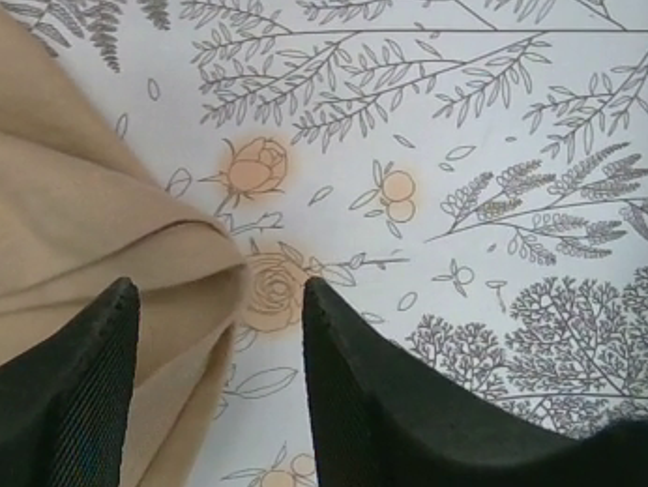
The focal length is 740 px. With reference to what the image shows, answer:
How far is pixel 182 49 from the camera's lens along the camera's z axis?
213mm

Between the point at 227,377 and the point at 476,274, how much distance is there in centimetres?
8.6

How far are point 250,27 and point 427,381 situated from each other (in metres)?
0.148

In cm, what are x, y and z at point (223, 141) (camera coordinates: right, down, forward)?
(-3.1, -3.1, 22.1)

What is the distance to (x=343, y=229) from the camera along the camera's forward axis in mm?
234

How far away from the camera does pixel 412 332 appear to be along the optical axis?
245 millimetres

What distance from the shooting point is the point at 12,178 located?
20.1 cm

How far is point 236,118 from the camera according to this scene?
22.1 cm

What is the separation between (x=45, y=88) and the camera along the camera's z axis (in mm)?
207

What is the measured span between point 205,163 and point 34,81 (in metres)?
0.056

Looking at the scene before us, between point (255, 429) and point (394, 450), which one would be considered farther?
point (255, 429)

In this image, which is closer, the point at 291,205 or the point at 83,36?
the point at 83,36

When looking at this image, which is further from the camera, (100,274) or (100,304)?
(100,274)

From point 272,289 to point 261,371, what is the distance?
1.09 inches

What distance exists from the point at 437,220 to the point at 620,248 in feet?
0.200

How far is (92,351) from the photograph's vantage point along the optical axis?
101 mm

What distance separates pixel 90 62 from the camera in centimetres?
21.0

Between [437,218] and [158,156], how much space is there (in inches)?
3.51

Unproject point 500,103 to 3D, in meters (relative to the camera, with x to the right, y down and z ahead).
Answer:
(0.054, -0.043, 0.233)

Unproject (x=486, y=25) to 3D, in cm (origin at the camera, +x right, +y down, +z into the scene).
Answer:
(4.8, -6.6, 22.6)

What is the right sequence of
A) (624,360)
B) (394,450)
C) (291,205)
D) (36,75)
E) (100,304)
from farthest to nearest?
(624,360) → (291,205) → (36,75) → (100,304) → (394,450)

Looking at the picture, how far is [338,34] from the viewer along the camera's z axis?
0.220 meters

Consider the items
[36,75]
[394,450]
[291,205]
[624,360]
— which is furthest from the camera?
[624,360]
